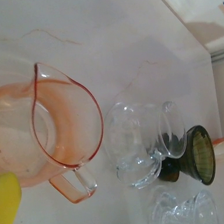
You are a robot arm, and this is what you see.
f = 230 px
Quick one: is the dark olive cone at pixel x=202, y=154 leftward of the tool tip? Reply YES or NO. NO
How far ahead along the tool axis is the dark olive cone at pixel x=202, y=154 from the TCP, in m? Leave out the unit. 0.292
